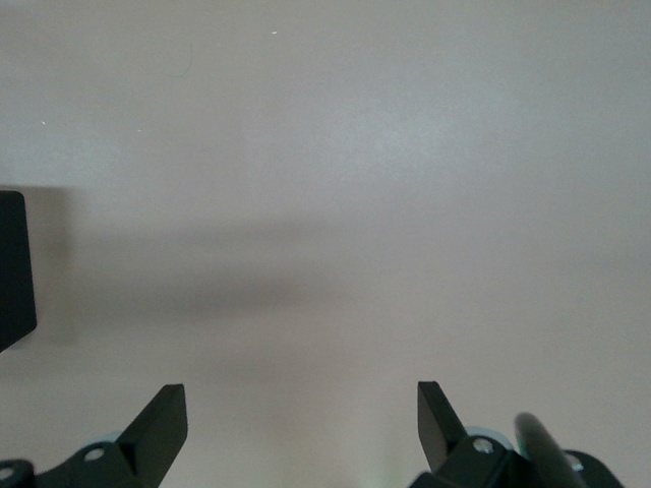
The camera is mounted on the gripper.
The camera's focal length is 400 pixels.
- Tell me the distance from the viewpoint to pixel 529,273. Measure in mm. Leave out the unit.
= 604
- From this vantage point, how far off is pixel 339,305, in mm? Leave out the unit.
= 619
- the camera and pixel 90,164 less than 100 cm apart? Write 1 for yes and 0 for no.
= 1
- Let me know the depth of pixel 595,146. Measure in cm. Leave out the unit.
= 56.7
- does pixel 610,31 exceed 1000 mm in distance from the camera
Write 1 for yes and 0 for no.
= 0
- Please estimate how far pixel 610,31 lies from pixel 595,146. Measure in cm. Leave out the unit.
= 15.5
